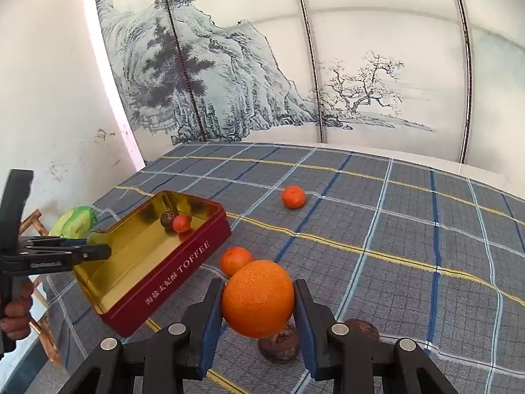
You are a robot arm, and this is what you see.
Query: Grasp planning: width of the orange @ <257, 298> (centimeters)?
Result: 3.4 centimeters
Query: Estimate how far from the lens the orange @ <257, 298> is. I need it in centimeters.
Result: 9.9 centimeters
